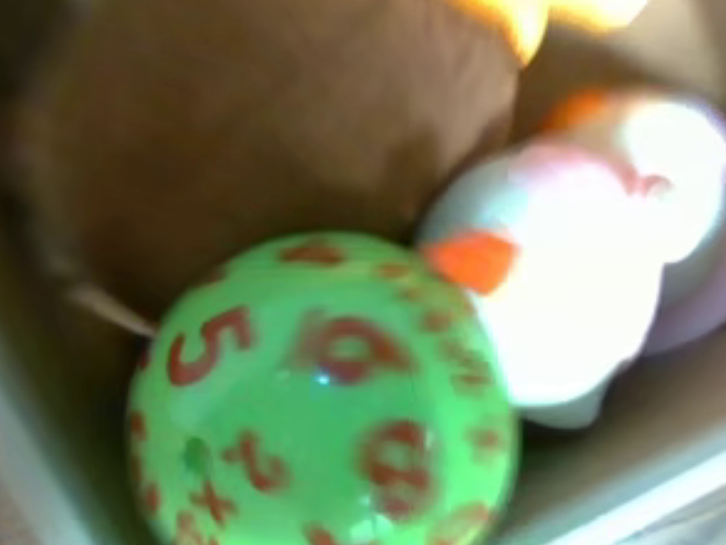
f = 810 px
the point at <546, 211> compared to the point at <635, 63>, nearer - the point at <546, 211>
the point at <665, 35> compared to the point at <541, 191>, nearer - the point at <541, 191>
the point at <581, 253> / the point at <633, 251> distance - 10 millimeters
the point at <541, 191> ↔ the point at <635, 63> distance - 103 millimeters
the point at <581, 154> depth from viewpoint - 147 millimeters
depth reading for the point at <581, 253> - 146 millimeters
